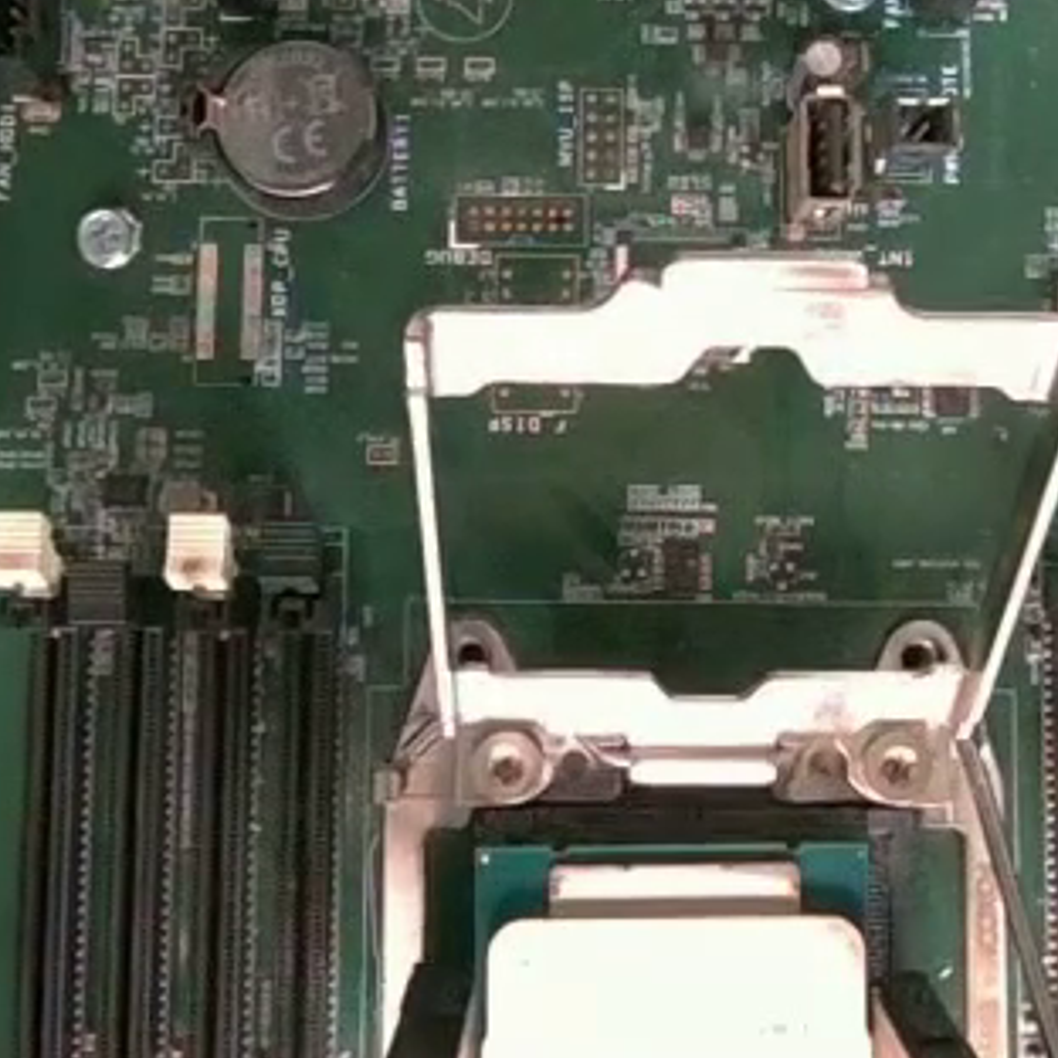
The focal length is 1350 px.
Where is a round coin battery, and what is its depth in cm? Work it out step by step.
Position in the image: (300, 123)
Edges: (251, 52), (352, 200)
Apparent size = √((352 - 251)² + (200 - 52)²) = 179 px
True size ≈ 2.2 cm
Distance = focal length · true size / apparent size = 1350 · 2.2 / 179 = 16.6 cm
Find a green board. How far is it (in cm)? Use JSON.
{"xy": [632, 66], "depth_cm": 17.4}
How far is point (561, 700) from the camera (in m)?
0.156
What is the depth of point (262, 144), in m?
0.166
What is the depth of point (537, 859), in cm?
15.2
